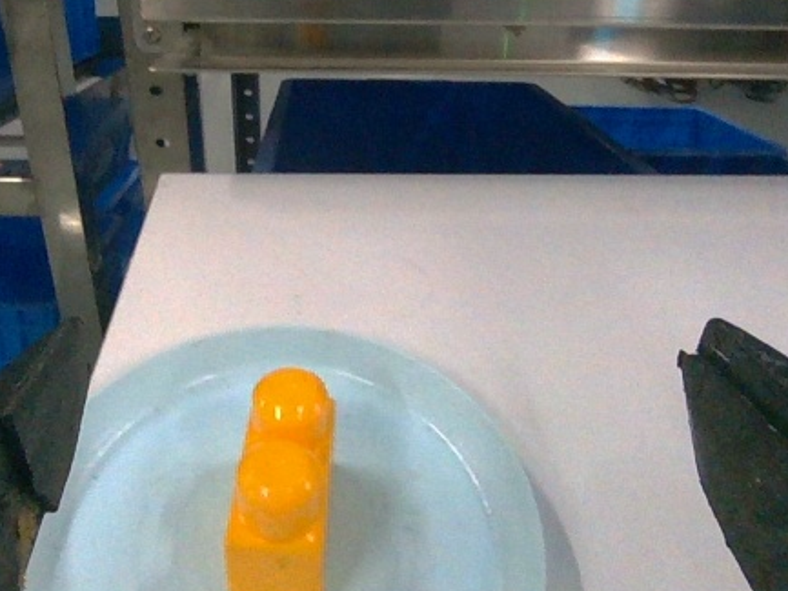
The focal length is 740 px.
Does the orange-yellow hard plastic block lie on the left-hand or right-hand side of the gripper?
Left
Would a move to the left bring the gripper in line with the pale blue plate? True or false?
False
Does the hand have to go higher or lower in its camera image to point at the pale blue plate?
Down
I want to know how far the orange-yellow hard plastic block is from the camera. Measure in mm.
Around 220 millimeters
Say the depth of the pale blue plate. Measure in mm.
Around 262 millimeters
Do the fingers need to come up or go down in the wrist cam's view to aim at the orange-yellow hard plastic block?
Down
